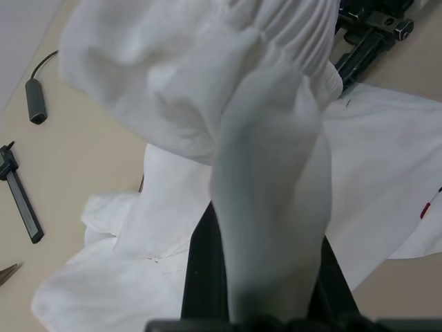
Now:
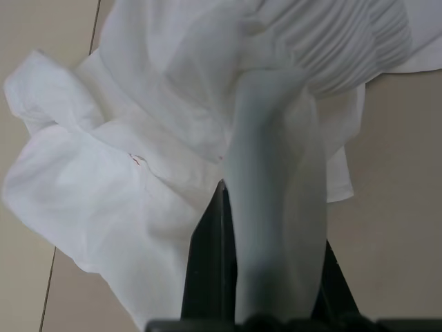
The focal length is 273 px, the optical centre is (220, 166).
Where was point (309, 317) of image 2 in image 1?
on the gripper
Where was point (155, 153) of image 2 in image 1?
hidden
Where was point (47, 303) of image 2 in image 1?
out of view
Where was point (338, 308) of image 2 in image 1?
on the gripper
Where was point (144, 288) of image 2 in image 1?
out of view
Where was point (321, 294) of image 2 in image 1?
on the gripper
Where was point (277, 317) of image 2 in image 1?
on the gripper
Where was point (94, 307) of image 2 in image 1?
out of view
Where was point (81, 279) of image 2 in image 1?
out of view
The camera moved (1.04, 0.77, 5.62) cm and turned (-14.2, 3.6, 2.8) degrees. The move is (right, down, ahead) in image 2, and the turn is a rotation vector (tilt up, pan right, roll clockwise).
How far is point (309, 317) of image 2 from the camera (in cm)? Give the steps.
In image 1: it moves with the camera, so can't triangulate
Estimated depth ≈ 6.6 cm
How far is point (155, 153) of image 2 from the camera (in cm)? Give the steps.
In image 1: hidden, so can't triangulate
Estimated depth ≈ 14.8 cm
